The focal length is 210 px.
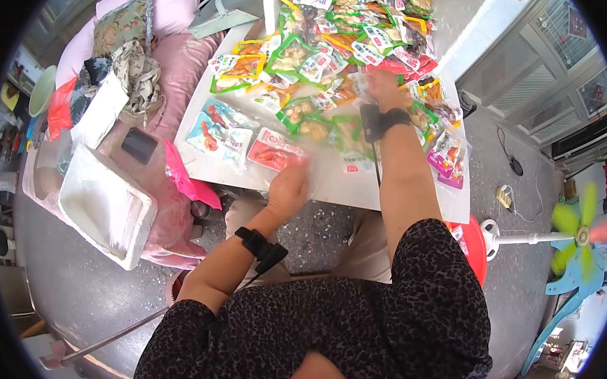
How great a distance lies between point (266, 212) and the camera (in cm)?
38.8

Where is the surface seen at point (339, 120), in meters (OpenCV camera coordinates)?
(0.080, -0.156, 0.456)

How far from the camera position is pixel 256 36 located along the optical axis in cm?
49.7

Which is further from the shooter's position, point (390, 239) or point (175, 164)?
point (175, 164)

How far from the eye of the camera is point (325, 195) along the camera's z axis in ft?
1.422

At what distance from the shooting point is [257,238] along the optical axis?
0.361 m

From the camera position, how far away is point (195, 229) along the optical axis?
30.99 inches

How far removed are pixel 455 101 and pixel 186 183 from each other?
2.618 ft

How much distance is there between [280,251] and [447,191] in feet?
1.399

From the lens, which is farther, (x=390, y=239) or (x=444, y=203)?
(x=444, y=203)

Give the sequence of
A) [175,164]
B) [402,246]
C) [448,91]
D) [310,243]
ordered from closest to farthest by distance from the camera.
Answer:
[402,246] → [175,164] → [448,91] → [310,243]

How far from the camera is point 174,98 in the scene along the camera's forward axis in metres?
0.510

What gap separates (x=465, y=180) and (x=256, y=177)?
0.537 meters

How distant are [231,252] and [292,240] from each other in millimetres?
571

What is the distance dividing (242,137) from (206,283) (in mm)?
298

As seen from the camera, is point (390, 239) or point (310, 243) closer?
point (390, 239)

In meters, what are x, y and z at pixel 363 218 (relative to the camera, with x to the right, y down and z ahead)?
(0.162, 0.078, 0.548)

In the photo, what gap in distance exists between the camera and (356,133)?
0.460 metres

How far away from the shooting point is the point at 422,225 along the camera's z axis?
8.50 inches

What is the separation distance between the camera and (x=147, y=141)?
18.74 inches

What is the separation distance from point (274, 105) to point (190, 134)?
216 mm

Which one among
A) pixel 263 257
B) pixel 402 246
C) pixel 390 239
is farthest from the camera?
pixel 263 257

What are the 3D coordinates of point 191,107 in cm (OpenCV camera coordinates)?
(-29.0, -21.1, 46.2)
